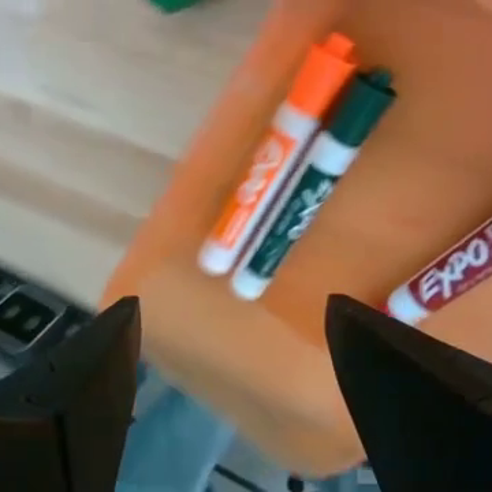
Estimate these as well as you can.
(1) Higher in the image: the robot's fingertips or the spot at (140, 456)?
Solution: the robot's fingertips
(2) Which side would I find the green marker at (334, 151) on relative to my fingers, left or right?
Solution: right
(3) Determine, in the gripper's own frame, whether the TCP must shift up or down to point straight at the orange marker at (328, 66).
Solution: up
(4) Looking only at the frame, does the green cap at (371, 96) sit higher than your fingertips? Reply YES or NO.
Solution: YES
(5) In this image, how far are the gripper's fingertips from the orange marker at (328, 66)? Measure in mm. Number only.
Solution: 104
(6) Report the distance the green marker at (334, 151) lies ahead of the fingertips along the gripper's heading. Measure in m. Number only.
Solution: 0.076
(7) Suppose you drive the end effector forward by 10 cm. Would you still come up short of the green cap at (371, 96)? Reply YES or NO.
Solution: NO
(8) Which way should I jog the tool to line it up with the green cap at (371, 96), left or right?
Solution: right
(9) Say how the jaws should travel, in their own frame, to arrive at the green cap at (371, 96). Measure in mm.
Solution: right by 50, then up by 50, then forward by 70
